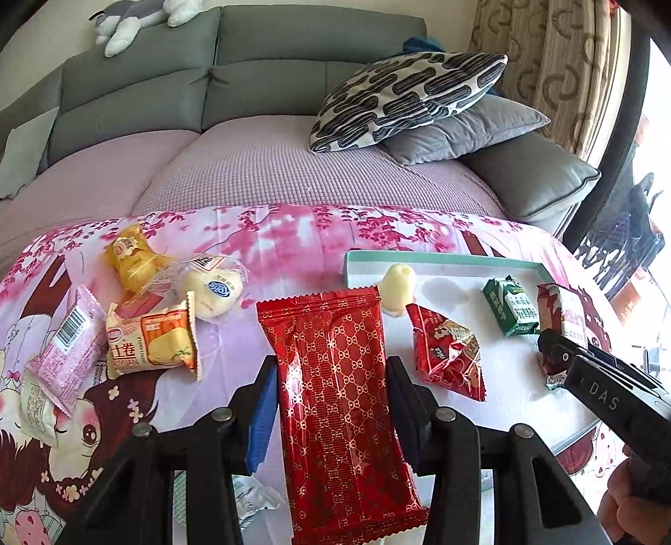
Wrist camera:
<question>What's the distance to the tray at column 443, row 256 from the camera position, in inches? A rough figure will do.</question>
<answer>11 in</answer>
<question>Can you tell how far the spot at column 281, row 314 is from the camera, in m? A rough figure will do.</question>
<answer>0.12 m</answer>
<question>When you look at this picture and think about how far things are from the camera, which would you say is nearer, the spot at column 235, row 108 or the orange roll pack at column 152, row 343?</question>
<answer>the orange roll pack at column 152, row 343</answer>
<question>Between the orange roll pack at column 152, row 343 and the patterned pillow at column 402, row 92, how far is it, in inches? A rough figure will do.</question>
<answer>20 in</answer>
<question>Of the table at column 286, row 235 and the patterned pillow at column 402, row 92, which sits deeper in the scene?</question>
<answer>the patterned pillow</answer>
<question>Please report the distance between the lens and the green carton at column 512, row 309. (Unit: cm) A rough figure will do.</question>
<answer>24 cm</answer>
